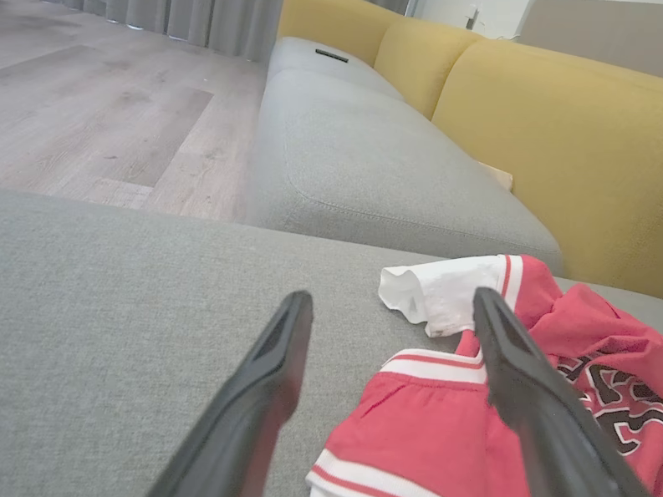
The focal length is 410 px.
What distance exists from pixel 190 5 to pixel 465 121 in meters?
2.80

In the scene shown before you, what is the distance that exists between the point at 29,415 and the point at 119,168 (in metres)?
1.19

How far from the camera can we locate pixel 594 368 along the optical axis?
26.8 cm

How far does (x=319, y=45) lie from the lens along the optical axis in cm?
216.8

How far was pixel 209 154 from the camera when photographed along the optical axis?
1527mm

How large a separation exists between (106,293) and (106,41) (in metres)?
2.89

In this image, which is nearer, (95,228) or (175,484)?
(175,484)

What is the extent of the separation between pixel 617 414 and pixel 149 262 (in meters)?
0.36

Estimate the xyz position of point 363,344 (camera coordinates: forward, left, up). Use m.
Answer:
(0.281, -0.022, -0.067)

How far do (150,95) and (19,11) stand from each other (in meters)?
1.51

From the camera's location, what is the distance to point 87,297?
10.55 inches

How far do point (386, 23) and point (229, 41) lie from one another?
1.43 metres

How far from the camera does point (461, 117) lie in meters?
1.37

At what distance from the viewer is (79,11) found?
3166 mm

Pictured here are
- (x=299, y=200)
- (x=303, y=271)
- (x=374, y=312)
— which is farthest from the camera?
(x=299, y=200)

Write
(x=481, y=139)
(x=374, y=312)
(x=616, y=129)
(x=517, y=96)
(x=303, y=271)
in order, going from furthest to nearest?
1. (x=481, y=139)
2. (x=517, y=96)
3. (x=616, y=129)
4. (x=303, y=271)
5. (x=374, y=312)

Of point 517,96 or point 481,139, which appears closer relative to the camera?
point 517,96

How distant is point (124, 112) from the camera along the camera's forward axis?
1652 millimetres

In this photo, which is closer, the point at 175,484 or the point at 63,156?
the point at 175,484

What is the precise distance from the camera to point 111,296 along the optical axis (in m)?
0.27

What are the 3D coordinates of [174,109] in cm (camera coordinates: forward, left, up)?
(186.3, 66.1, 59.3)

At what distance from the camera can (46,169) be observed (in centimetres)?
114.1

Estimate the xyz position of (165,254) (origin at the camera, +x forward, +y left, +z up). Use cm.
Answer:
(33.0, 12.5, -0.5)
